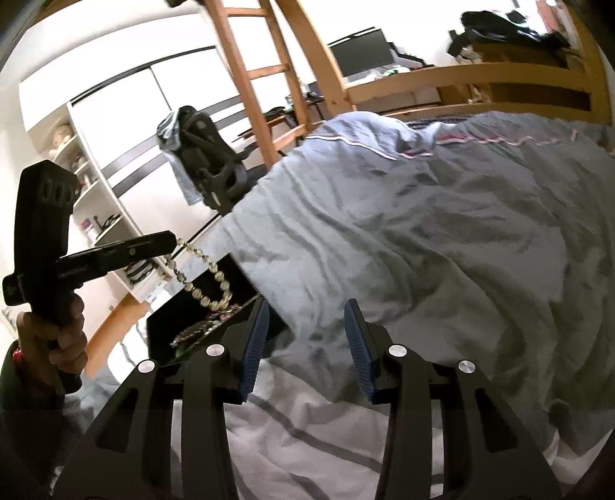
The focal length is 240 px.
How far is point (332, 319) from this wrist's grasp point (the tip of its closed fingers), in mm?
131

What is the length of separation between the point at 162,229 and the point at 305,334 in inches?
80.43

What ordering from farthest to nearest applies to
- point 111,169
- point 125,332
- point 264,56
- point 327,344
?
1. point 264,56
2. point 125,332
3. point 111,169
4. point 327,344

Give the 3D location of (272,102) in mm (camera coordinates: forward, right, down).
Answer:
(2188, -380, -1570)

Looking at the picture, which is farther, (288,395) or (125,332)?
(125,332)

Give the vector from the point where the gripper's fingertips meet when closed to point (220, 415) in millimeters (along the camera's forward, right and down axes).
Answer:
(-76, -26, 12)

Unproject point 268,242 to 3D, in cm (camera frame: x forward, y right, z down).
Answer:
(39.5, -6.5, -1.1)

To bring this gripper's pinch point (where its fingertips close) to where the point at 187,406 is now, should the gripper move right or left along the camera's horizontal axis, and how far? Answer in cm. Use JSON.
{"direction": "left", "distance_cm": 3.6}

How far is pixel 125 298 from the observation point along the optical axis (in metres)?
1.92

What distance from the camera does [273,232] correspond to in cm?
40.6

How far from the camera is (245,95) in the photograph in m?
0.60

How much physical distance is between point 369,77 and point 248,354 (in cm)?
195.4

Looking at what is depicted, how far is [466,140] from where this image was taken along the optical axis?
0.36 m

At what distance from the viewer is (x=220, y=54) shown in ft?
6.43

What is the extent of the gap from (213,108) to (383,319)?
2622 mm

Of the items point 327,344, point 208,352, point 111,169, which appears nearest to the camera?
point 208,352

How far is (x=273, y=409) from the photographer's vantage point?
0.19m

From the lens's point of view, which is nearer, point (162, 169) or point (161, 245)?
point (161, 245)

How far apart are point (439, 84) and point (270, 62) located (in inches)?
103.62

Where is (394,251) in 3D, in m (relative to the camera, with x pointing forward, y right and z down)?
(0.265, 0.102, 0.003)

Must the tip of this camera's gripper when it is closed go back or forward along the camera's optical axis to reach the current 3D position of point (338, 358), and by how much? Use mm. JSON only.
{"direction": "forward", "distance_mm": 76}

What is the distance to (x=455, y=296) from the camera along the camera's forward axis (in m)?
0.19

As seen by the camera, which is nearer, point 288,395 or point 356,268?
point 288,395

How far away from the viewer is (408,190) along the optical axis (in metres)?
0.34

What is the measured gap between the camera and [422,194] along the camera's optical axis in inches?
12.28

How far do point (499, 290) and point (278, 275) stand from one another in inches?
11.11

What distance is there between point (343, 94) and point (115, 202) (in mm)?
1831
